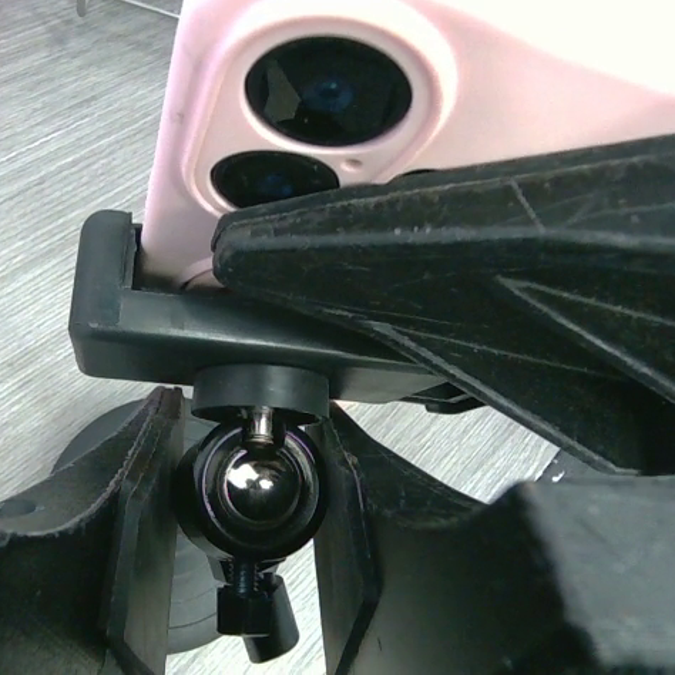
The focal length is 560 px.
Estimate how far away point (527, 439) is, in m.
0.344
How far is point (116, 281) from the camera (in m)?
0.093
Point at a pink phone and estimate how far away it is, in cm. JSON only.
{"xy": [305, 91], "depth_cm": 5.8}
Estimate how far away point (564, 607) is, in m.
0.031
